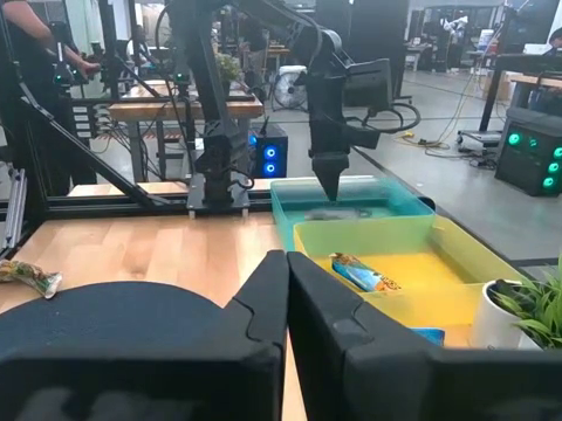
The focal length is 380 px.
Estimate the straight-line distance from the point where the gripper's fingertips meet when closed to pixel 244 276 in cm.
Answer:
47.8

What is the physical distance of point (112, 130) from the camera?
6.339ft

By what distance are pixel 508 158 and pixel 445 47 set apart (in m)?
2.518

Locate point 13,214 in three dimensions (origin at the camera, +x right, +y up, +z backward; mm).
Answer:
(-480, -7, -632)

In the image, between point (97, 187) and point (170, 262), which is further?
point (97, 187)

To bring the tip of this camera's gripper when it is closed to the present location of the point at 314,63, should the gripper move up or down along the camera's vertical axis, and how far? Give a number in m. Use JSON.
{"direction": "up", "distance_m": 0.248}

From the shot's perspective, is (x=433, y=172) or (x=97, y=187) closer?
(x=97, y=187)

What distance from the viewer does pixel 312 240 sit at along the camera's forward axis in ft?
1.982

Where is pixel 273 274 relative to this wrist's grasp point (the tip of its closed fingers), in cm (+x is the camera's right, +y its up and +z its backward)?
(-0.2, 0.3, 2.3)

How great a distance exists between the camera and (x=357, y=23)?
4.927 meters

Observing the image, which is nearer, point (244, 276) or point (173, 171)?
point (244, 276)

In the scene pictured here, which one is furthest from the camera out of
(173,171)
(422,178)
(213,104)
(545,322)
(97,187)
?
(422,178)

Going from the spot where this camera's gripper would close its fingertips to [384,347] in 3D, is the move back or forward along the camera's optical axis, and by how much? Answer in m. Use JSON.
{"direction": "back", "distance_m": 0.052}

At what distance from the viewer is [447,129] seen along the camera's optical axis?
4.883 m

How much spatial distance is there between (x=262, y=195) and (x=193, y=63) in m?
0.300

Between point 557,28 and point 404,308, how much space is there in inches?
170.31

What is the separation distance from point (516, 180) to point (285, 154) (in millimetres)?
2123

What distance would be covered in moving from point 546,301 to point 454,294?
113 millimetres

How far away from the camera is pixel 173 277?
564 millimetres

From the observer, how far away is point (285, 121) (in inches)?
200.44

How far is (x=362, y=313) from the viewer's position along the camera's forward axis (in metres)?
0.069

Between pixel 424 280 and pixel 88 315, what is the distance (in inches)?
18.96

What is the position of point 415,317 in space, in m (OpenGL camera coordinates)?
(0.164, -0.132, -0.480)

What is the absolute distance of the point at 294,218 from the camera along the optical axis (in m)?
0.763

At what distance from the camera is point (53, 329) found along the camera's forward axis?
444mm

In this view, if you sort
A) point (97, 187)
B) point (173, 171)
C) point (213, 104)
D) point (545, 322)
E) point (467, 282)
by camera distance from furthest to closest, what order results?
point (173, 171)
point (97, 187)
point (213, 104)
point (467, 282)
point (545, 322)

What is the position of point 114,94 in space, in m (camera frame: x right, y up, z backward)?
(-0.896, 0.626, -1.940)
